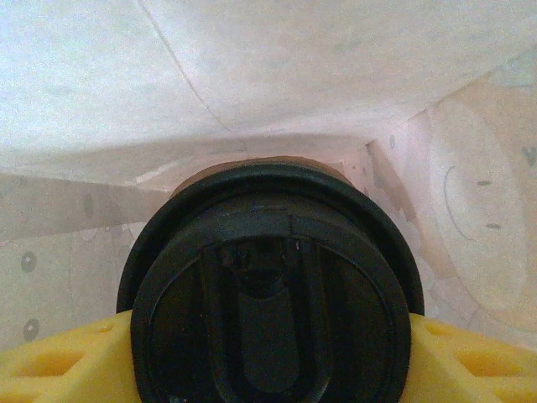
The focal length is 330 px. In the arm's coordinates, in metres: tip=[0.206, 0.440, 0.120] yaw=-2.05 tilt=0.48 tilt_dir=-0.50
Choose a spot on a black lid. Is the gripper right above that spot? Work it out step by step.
Black lid: at (268, 311)
Spot straight below the gripper: (270, 329)
Offset right in the picture ≈ 0.000 m
Offset up in the picture ≈ 0.011 m
Picture right, in the arm's axes = (cos(yaw), sin(yaw)) = (cos(-2.05), sin(-2.05)) = (-0.461, -0.887)
Picture up, in the arm's axes = (-sin(yaw), cos(yaw)) = (0.887, -0.461)
Move = offset right · picture right + offset up · picture up = 0.000 · (-0.461, -0.887) + 0.011 · (0.887, -0.461) = (0.010, -0.005) m
Goal = tip + move = (0.206, 0.440) + (0.010, -0.005) = (0.216, 0.435) m
Length of the move = √(0.010² + (-0.005)²) = 0.011 m
Lined up (within 0.02 m)? 0.011 < 0.02, so yes
